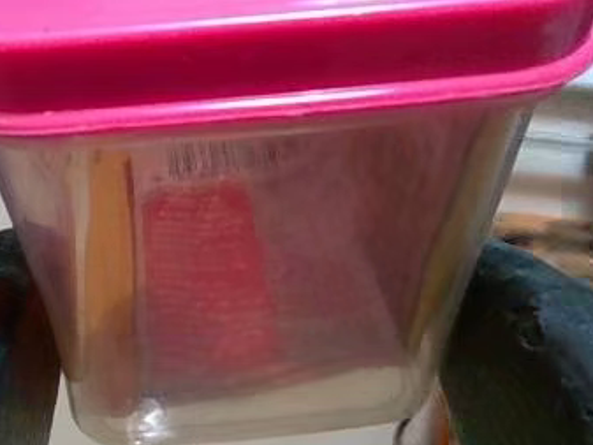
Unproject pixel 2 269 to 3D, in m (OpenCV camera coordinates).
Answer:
(-0.033, 0.005, 0.076)

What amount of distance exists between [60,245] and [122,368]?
27 millimetres

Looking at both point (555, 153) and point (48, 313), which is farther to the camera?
point (555, 153)

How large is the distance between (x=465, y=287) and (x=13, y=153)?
0.053 metres

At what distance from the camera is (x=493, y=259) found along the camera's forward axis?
89 mm

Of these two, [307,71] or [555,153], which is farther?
[555,153]

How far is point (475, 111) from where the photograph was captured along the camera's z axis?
6.2 centimetres

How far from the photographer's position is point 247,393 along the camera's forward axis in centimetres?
9.8

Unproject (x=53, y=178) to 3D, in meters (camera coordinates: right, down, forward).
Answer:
(-0.022, -0.004, 0.063)

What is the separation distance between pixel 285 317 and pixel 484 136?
0.108 ft

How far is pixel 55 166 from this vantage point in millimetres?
62

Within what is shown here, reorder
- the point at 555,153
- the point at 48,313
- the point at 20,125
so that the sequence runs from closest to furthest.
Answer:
the point at 20,125 → the point at 48,313 → the point at 555,153

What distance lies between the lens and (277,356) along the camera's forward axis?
93 mm

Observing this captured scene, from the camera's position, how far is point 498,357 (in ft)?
0.269

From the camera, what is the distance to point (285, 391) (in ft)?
0.324

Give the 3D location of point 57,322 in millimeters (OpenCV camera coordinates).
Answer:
(-28, 12, 81)

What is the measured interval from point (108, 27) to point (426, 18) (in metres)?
0.025

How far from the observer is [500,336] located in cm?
8.2

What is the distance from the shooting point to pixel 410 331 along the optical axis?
0.089m

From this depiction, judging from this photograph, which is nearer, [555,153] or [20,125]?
[20,125]

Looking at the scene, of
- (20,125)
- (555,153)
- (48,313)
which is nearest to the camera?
(20,125)

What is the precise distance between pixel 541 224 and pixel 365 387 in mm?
642

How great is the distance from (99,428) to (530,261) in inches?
2.39
